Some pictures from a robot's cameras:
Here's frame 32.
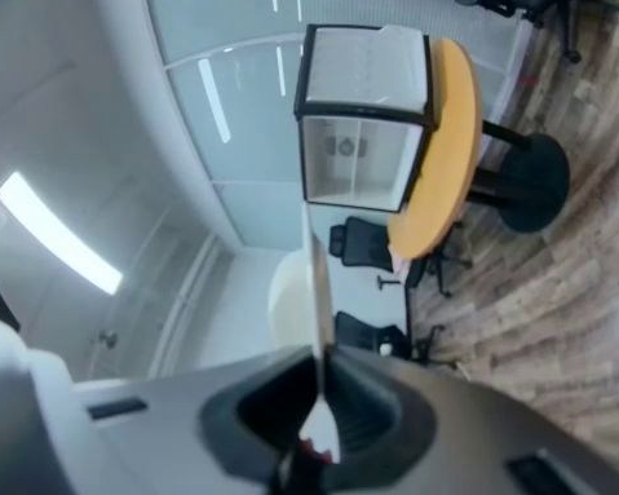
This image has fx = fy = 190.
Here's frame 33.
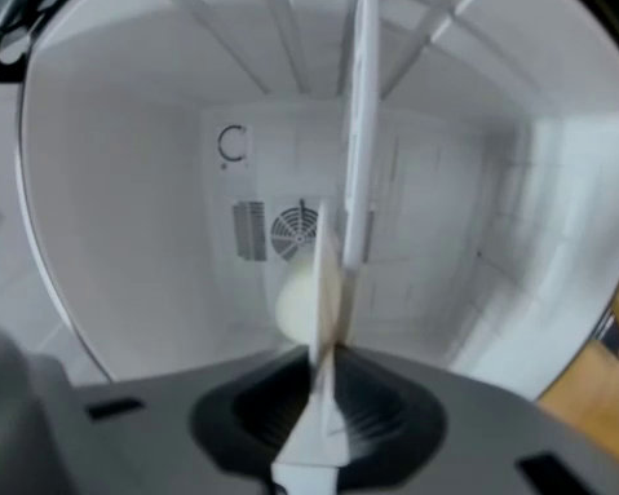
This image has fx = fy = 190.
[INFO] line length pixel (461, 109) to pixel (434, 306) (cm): 28
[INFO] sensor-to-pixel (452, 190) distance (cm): 21
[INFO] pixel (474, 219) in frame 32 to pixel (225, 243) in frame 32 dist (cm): 288
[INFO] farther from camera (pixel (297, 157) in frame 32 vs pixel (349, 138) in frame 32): pixel (297, 157) in frame 32
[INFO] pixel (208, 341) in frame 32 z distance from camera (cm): 214
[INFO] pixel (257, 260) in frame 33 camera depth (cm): 28
